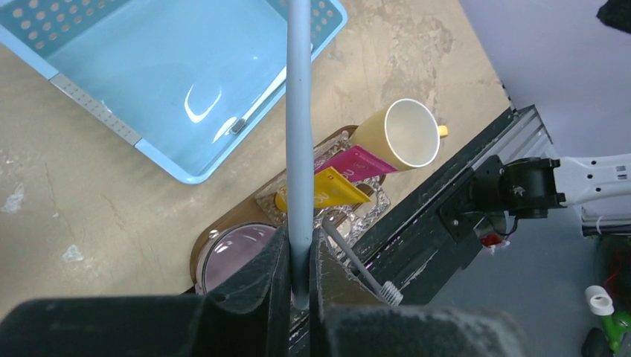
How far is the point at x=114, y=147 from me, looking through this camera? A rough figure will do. Its depth is about 344 millimetres.
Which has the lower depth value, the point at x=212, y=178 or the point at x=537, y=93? The point at x=212, y=178 is the nearer one.
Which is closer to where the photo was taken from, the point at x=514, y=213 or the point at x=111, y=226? That would be the point at x=111, y=226.
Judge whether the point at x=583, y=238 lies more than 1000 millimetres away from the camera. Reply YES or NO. NO
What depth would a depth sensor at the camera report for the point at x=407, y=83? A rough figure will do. Roughly 553 millimetres from the viewpoint.
